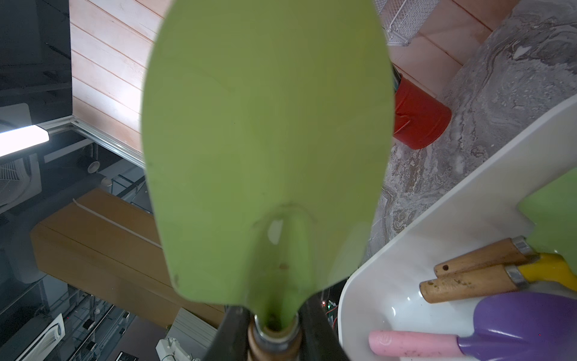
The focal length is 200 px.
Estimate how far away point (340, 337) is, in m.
0.260
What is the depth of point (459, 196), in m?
0.211
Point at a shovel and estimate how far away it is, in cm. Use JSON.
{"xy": [514, 312], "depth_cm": 17.0}
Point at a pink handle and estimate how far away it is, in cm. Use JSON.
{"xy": [397, 344], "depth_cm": 23.6}
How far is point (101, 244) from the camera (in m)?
2.041
